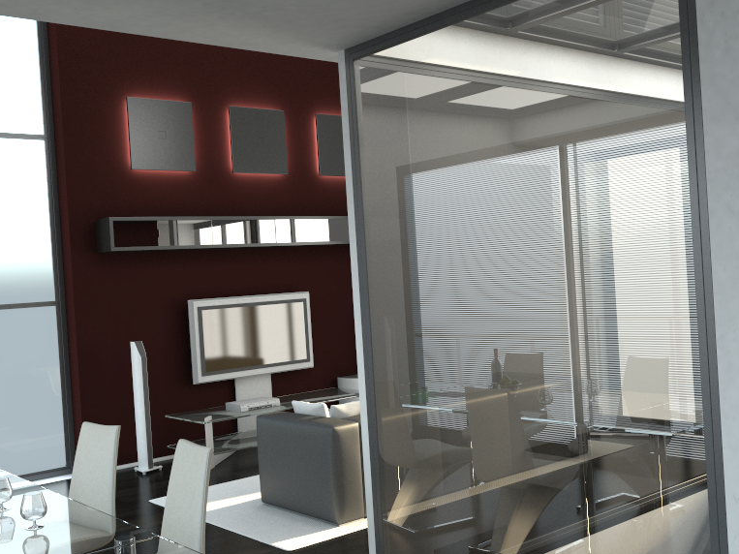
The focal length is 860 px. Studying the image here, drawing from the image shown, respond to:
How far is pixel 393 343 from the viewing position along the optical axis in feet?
13.0

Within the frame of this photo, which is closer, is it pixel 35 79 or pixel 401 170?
pixel 401 170

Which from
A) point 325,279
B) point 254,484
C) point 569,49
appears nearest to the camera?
point 569,49

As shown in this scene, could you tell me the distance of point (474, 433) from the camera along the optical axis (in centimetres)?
360

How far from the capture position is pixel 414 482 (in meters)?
3.89

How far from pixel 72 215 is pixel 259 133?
7.19ft

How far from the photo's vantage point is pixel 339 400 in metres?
9.38

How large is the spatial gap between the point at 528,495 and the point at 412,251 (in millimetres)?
1151

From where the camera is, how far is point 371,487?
4.12m

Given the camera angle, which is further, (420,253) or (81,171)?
(81,171)

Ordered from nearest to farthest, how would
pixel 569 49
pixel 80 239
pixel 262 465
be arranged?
pixel 569 49
pixel 262 465
pixel 80 239

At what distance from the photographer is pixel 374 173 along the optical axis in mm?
3998

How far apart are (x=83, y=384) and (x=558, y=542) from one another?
5.39m

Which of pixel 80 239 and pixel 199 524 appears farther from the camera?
pixel 80 239

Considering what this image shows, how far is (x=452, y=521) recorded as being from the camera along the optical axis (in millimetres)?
3721

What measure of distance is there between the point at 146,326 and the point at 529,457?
17.6ft

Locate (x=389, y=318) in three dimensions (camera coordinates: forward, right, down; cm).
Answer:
(397, 9, 19)

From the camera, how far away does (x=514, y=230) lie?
3.39 m

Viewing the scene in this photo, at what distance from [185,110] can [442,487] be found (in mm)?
5622

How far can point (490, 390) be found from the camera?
11.6 feet

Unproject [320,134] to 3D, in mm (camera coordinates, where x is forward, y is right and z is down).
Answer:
(9395, -542, -1561)

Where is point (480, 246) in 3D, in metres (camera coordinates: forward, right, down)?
(3.53, 0.45, -0.12)

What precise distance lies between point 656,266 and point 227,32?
6.64 feet
